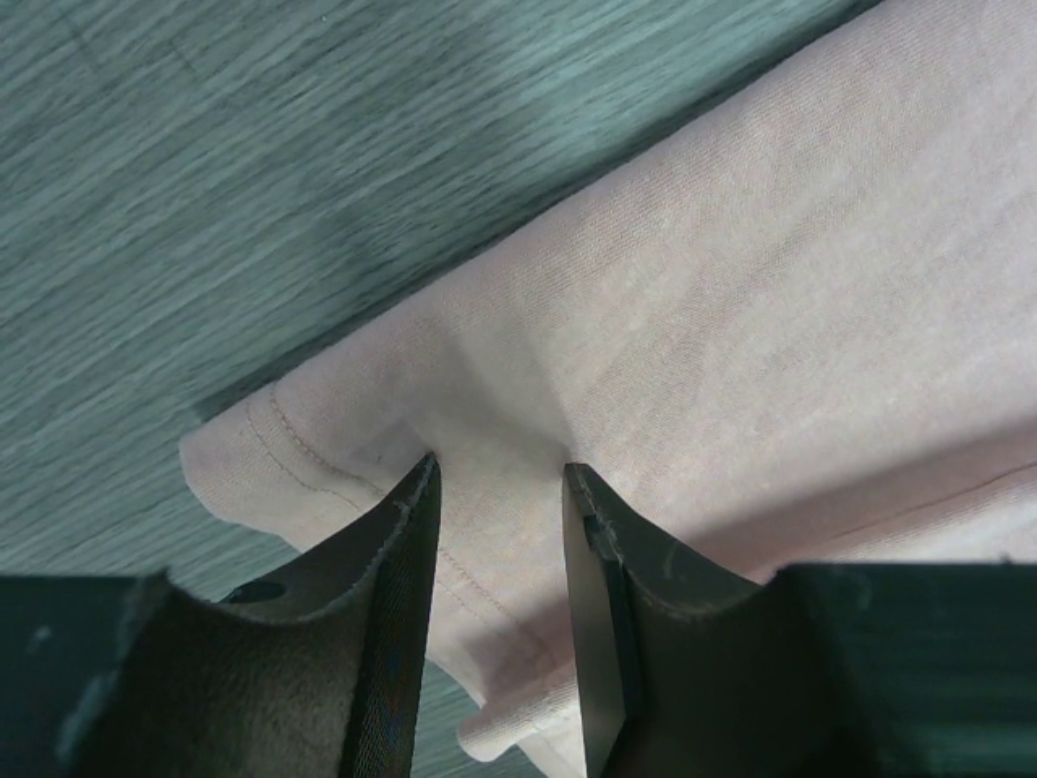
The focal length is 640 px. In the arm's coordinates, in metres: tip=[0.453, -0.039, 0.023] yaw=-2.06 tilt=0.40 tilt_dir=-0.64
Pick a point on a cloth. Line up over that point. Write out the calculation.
Cloth: pixel (772, 324)
Where the gripper would land: (504, 462)
Error right in the image ≈ 0.060 m
Error up in the image ≈ 0.033 m
Image right, in the arm's axes = (cos(yaw), sin(yaw)) = (cos(-2.06), sin(-2.06)) = (-0.470, -0.883)
Image up, in the arm's axes = (-sin(yaw), cos(yaw)) = (0.883, -0.470)
Move = error right · image right + error up · image up = 0.060 · (-0.470, -0.883) + 0.033 · (0.883, -0.470) = (0.001, -0.068) m
Target = tip + move = (0.453, -0.039) + (0.001, -0.068) = (0.454, -0.107) m
Length of the move = √(0.001² + (-0.068)²) = 0.068 m
Lined up before moving (within 0.02 m)? 0.068 ≥ 0.02, so no
